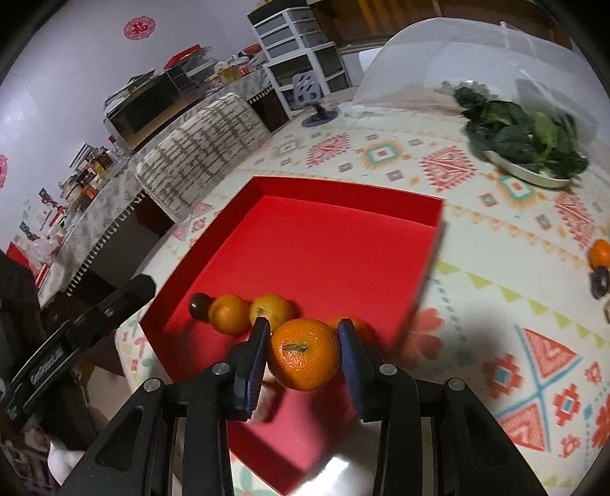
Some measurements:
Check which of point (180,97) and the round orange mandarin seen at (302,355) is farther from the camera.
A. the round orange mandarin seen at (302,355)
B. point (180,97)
B.
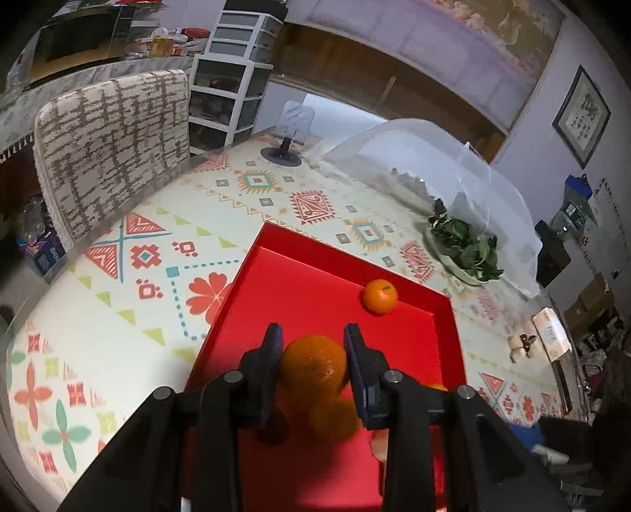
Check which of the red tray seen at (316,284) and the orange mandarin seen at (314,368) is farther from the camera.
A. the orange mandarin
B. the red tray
B.
